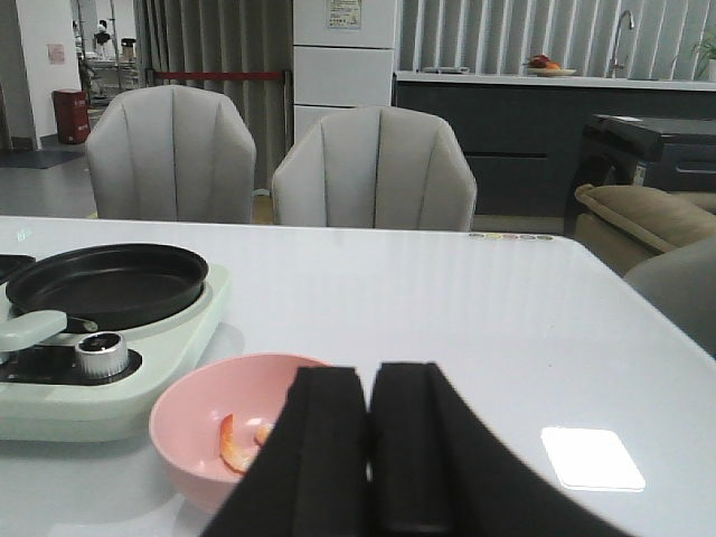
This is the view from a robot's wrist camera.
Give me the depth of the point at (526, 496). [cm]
7.0
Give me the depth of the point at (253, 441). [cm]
38.5
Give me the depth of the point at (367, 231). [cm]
91.3
